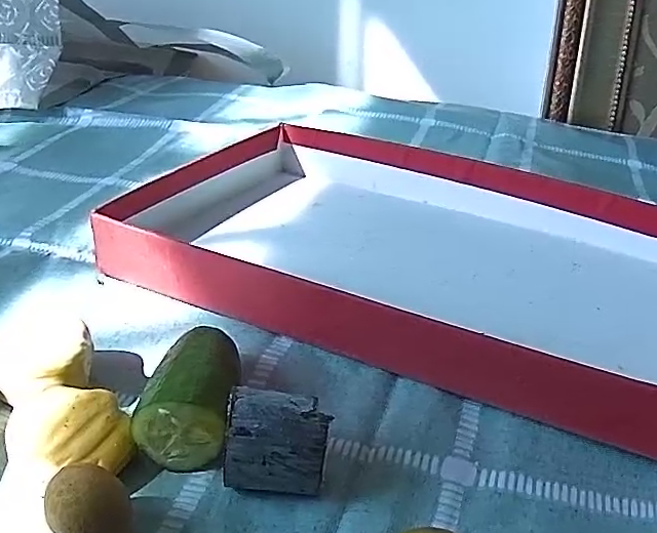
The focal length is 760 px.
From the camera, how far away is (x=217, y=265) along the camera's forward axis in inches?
13.56

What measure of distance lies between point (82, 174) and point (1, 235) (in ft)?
0.342

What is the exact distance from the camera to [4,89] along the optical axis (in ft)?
2.070

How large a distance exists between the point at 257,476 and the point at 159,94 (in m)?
0.524

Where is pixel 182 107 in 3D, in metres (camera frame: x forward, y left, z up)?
(0.661, 0.129, 0.142)

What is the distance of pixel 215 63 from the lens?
83.6 centimetres

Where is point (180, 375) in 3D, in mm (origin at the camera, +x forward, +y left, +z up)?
(268, 53, -38)

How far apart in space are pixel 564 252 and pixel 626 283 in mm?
44

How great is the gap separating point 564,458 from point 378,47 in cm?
67.5

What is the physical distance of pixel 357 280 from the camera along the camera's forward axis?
39.3 cm

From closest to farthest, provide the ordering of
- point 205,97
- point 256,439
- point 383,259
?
point 256,439
point 383,259
point 205,97

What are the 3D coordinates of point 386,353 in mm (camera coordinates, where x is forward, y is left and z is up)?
(318, -24, -36)

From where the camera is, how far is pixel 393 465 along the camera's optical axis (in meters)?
0.275

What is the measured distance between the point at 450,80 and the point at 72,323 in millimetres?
646

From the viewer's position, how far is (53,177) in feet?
1.706

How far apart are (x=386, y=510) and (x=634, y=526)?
0.298 ft

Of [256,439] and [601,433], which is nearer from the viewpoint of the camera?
[256,439]

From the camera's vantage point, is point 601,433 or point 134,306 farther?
point 134,306

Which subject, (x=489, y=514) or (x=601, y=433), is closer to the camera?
(x=489, y=514)

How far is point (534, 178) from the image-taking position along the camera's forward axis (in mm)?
454

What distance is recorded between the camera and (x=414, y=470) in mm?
274

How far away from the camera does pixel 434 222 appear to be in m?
0.459

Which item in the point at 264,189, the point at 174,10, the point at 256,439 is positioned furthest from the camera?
the point at 174,10
